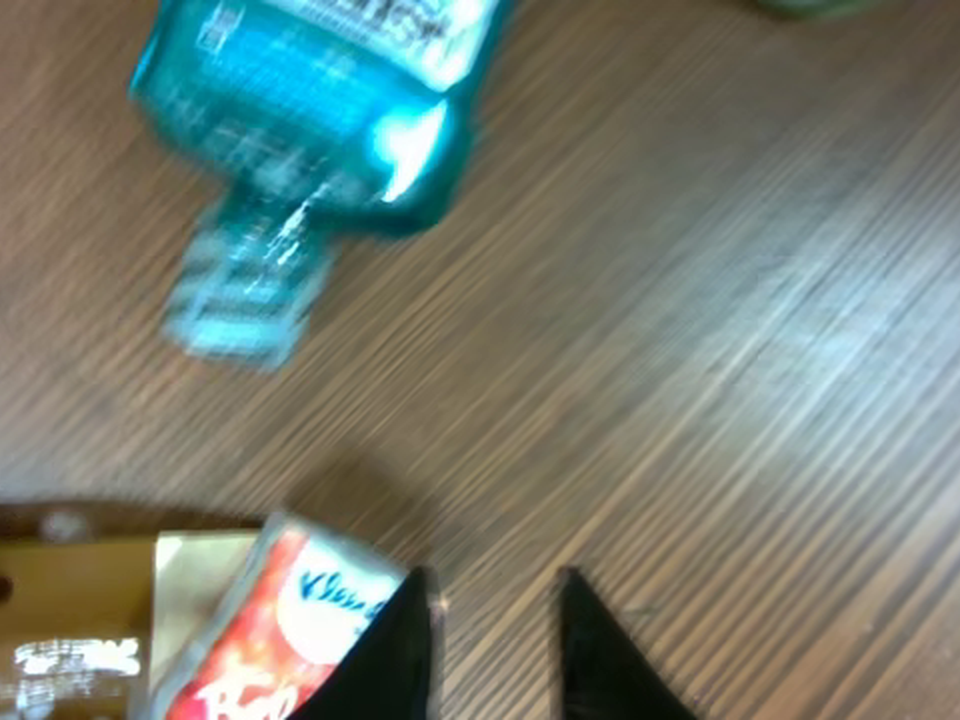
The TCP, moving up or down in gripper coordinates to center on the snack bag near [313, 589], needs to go 0.068 m down.
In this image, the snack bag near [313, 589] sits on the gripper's left.
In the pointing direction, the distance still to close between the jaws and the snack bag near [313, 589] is 0.071 m.
